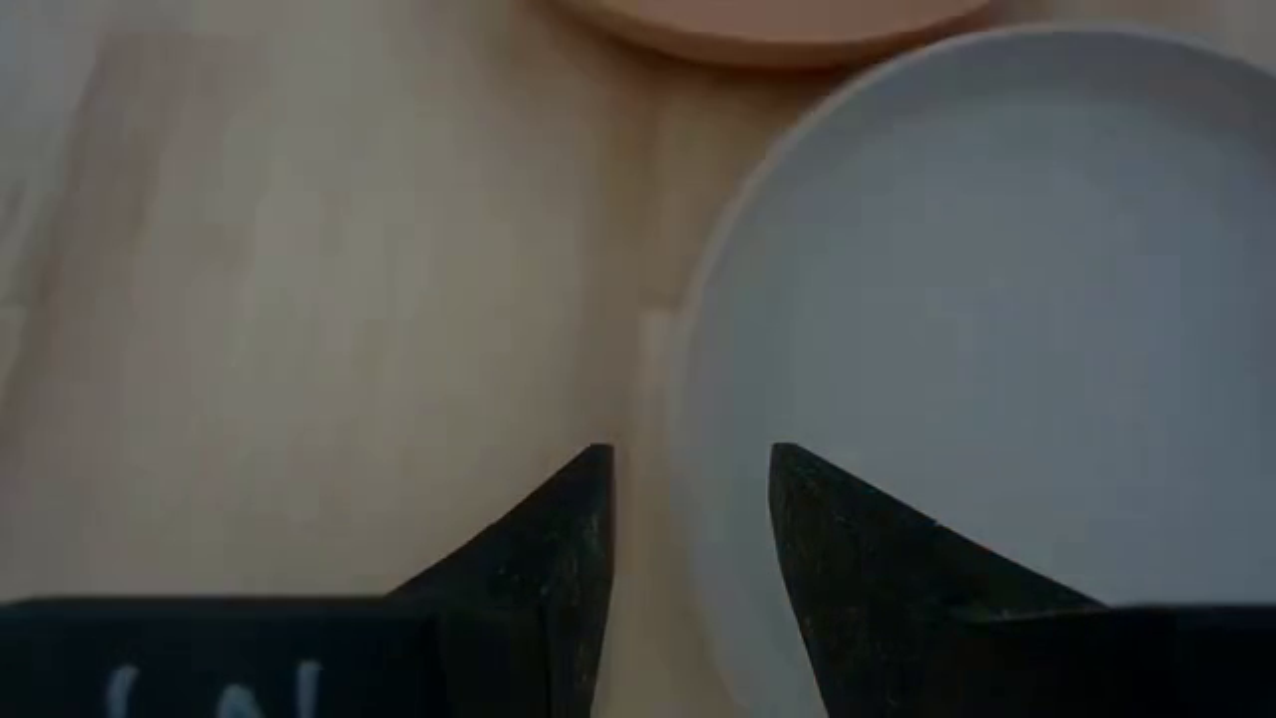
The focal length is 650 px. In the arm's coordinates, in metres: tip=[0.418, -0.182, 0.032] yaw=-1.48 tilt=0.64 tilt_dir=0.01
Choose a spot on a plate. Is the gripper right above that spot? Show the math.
Plate: pixel (981, 322)
Where the gripper would land: (682, 494)
Offset right in the image ≈ 0.074 m
Offset up in the image ≈ 0.040 m
Image right, in the arm's axes = (cos(yaw), sin(yaw)) = (cos(-1.48), sin(-1.48)) = (0.091, -0.996)
Image up, in the arm's axes = (-sin(yaw), cos(yaw)) = (0.996, 0.091)
Move = offset right · image right + offset up · image up = 0.074 · (0.091, -0.996) + 0.040 · (0.996, 0.091) = (0.047, -0.070) m
Goal = tip + move = (0.418, -0.182) + (0.047, -0.070) = (0.465, -0.252) m
Distance to move = √(0.047² + (-0.070)²) = 0.084 m
Lined up (within 0.02 m)? 0.084 ≥ 0.02, so no
